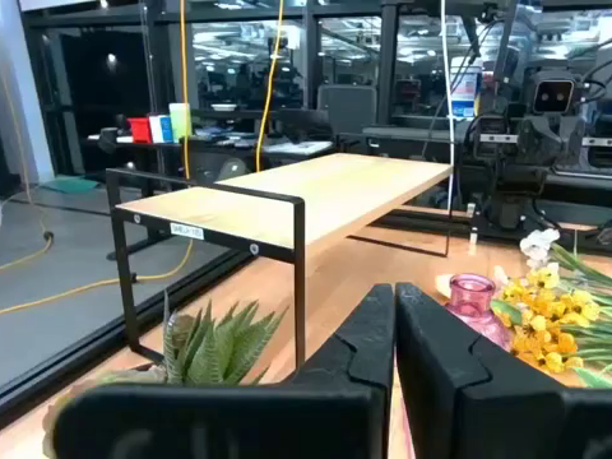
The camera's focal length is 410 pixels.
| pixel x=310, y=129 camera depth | 239.4 cm |
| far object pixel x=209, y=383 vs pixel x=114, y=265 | pixel x=114, y=265 |
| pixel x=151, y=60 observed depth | 362.3 cm |
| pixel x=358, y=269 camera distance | 59.9 cm |
